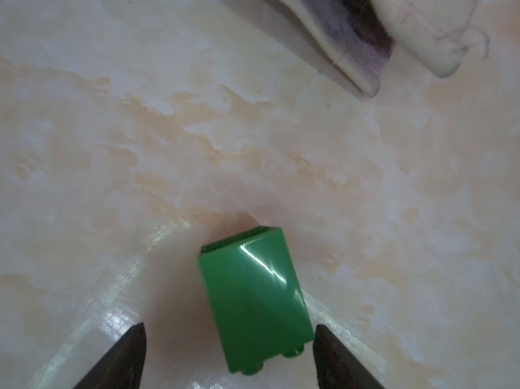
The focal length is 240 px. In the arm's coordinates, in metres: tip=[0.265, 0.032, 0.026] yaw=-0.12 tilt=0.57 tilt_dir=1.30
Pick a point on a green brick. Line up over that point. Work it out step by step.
Green brick: pixel (252, 297)
Spot straight below the gripper: (229, 334)
Error right in the image ≈ 0.007 m
Error up in the image ≈ 0.017 m
Image right, in the arm's axes = (cos(yaw), sin(yaw)) = (cos(-0.12), sin(-0.12)) = (0.993, -0.120)
Image up, in the arm's axes = (-sin(yaw), cos(yaw)) = (0.120, 0.993)
Move = error right · image right + error up · image up = 0.007 · (0.993, -0.120) + 0.017 · (0.120, 0.993) = (0.009, 0.016) m
Goal = tip + move = (0.265, 0.032) + (0.009, 0.016) = (0.274, 0.048) m
Length of the move = √(0.009² + 0.016²) = 0.018 m
Lined up to begin with (within 0.02 m)? 0.018 < 0.02, so yes
